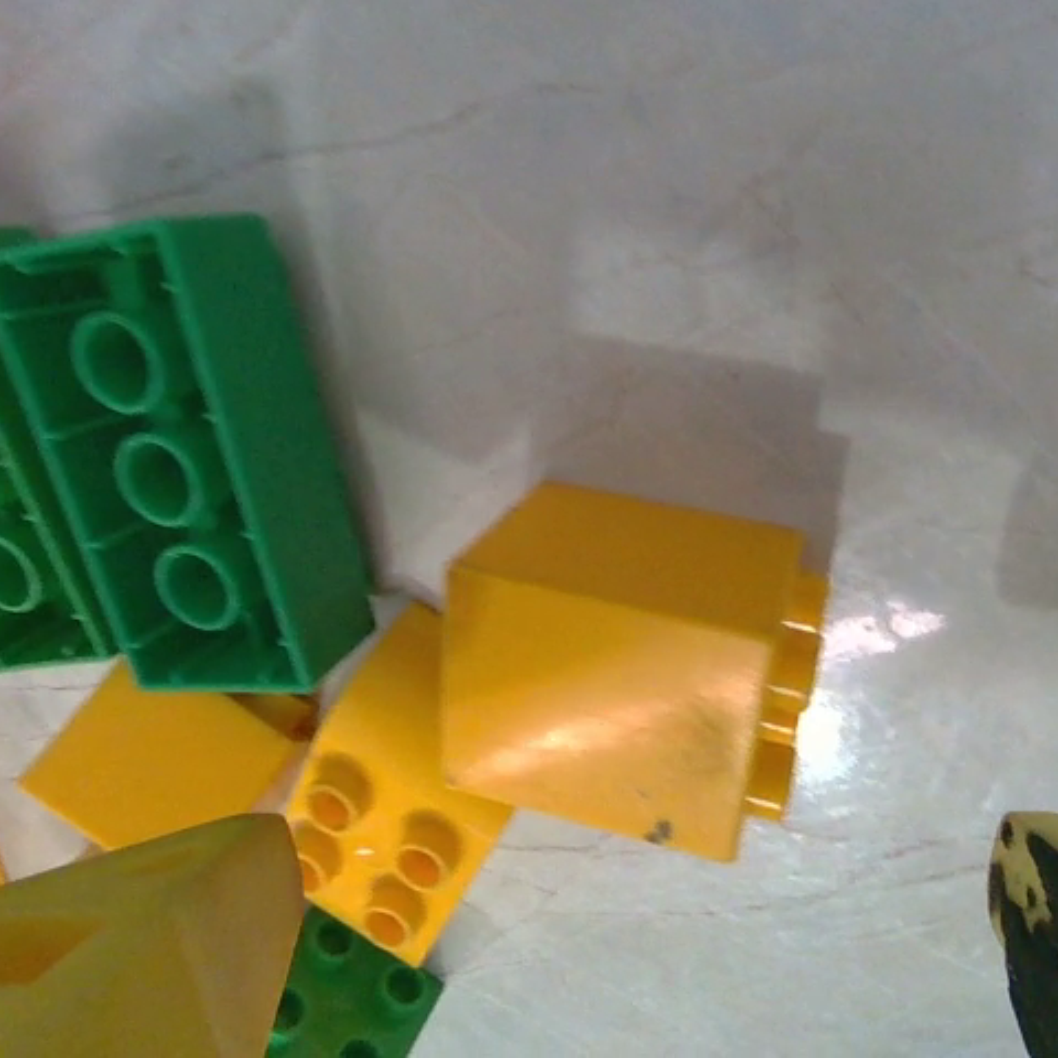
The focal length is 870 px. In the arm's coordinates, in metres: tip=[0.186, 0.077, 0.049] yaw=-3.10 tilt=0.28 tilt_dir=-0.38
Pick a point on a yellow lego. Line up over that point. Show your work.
Yellow lego: pixel (631, 640)
Where the gripper would land: (664, 801)
Error right in the image ≈ -0.003 m
Error up in the image ≈ 0.021 m
Image right, in the arm's axes = (cos(yaw), sin(yaw)) = (cos(-3.10), sin(-3.10)) = (-0.999, -0.042)
Image up, in the arm's axes = (-sin(yaw), cos(yaw)) = (0.042, -0.999)
Move = error right × image right + error up × image up = -0.003 × (-0.999, -0.042) + 0.021 × (0.042, -0.999) = (0.004, -0.021) m
New position = tip + move = (0.186, 0.077) + (0.004, -0.021) = (0.190, 0.056) m
Distance to move = √(0.004² + (-0.021)²) = 0.021 m
Lined up to begin with (within 0.02 m)? 0.021 ≥ 0.02, so no
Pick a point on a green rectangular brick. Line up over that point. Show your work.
Green rectangular brick: pixel (150, 347)
Where the gripper would land: (664, 801)
Error right in the image ≈ -0.068 m
Error up in the image ≈ 0.051 m
Image right, in the arm's axes = (cos(yaw), sin(yaw)) = (cos(-3.10), sin(-3.10)) = (-0.999, -0.042)
Image up, in the arm's axes = (-sin(yaw), cos(yaw)) = (0.042, -0.999)
Move = error right × image right + error up × image up = -0.068 × (-0.999, -0.042) + 0.051 × (0.042, -0.999) = (0.070, -0.048) m
New position = tip + move = (0.186, 0.077) + (0.070, -0.048) = (0.256, 0.029) m
Distance to move = √(0.070² + (-0.048)²) = 0.085 m
Lined up to begin with (within 0.02 m)? 0.085 ≥ 0.02, so no
